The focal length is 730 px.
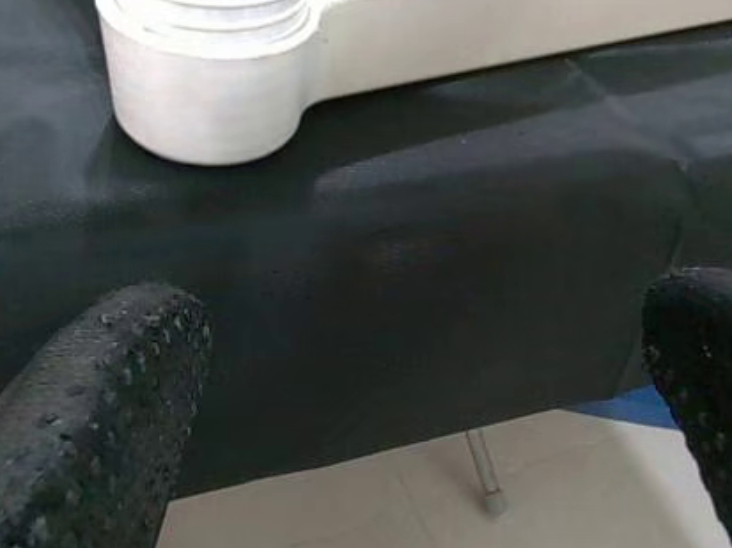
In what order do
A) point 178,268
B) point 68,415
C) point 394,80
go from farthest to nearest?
point 394,80 → point 178,268 → point 68,415

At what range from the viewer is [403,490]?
87.1cm

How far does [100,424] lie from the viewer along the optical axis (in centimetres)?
6.7

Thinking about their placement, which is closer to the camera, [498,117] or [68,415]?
[68,415]

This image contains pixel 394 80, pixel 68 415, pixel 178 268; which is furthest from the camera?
pixel 394 80

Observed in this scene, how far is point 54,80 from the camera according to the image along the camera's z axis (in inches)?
8.79

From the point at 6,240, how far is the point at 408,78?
5.61 inches

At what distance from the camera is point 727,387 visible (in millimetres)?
83

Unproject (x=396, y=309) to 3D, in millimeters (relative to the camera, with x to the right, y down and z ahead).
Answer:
(10, 11, 234)

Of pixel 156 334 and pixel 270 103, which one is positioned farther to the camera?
pixel 270 103

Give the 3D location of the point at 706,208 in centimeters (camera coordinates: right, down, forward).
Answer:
(12.5, -2.4, 26.0)

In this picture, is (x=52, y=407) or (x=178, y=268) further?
(x=178, y=268)

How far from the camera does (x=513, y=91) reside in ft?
0.870

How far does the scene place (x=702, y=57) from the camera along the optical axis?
0.312 metres

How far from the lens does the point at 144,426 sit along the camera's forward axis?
0.076 meters

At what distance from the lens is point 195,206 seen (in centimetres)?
19.7

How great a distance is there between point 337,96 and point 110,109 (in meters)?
0.074

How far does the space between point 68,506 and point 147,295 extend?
3.4 cm

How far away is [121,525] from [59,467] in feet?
0.040

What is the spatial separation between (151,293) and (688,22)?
1.018ft

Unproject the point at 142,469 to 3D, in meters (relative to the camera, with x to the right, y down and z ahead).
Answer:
(-0.023, 0.020, 0.076)

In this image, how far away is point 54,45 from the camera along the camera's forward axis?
238 millimetres

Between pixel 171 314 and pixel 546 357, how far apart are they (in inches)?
8.19
